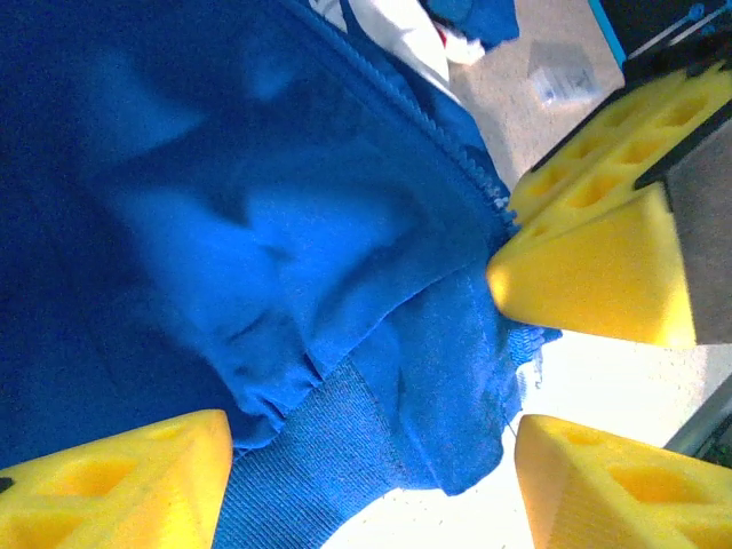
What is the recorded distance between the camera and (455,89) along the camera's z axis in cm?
40.1

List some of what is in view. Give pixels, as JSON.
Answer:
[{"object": "hem", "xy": [309, 458]}]

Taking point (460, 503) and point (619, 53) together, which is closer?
point (460, 503)

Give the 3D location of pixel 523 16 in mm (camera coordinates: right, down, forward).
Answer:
(187, -306, 525)

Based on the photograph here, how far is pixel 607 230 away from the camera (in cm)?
8.2

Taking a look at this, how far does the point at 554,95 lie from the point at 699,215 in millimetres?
453

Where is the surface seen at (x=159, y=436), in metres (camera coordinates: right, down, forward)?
(-0.037, 0.029, 0.079)

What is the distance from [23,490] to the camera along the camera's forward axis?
6.2 centimetres

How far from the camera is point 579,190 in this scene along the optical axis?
9.4 cm

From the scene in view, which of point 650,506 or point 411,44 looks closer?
point 650,506

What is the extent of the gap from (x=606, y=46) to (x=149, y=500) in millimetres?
784

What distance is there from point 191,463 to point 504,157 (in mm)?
393

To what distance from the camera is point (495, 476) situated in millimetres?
286

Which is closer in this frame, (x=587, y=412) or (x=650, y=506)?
(x=650, y=506)

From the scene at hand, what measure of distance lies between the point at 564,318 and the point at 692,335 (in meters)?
0.02

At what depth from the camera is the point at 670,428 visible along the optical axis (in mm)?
413

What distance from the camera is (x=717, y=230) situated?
3.21 inches

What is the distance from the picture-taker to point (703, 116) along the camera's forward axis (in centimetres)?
8.3
